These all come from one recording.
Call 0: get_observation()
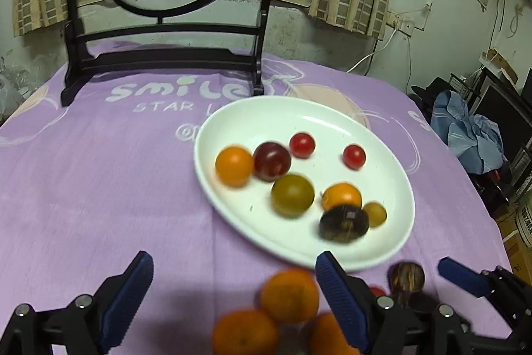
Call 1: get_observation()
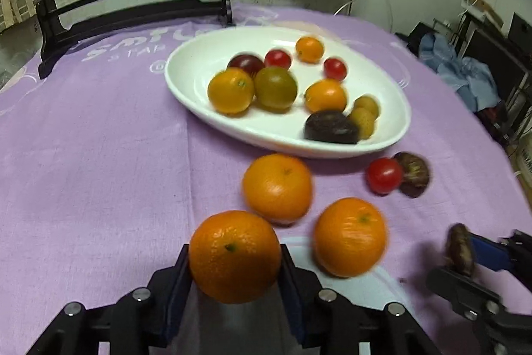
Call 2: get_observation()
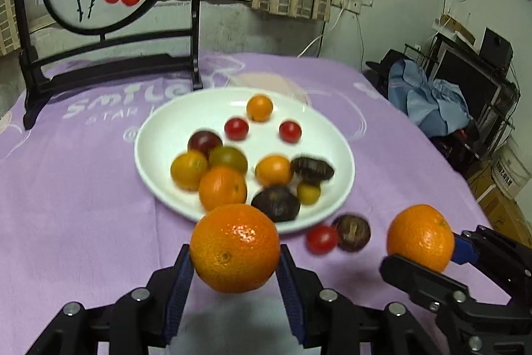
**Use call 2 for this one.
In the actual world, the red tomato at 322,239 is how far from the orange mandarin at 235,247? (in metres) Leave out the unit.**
0.129

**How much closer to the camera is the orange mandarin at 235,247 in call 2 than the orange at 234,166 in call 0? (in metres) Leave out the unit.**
0.116

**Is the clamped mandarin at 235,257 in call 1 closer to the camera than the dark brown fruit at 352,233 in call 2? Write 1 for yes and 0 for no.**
1

